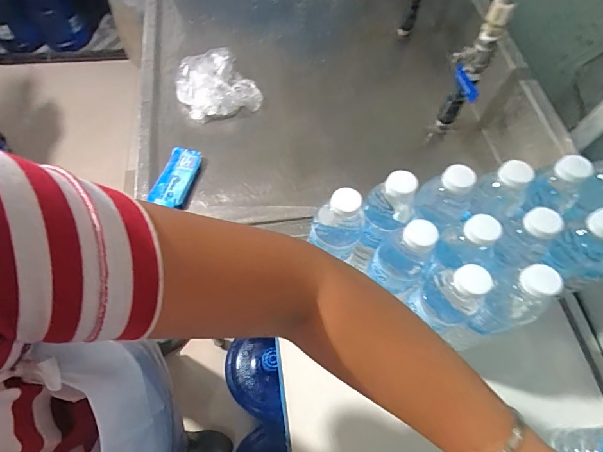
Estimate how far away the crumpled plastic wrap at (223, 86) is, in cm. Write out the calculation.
Endpoints: (177, 99), (254, 82)
Actual span ≈ 14.9 cm
Span in pixels = √((254 - 177)² + (99 - 82)²) = 79 px
Focal length ≈ 370 px
Distance = focal length · actual span / span in pixels = 370 · 14.9 / 79 = 69.8 cm
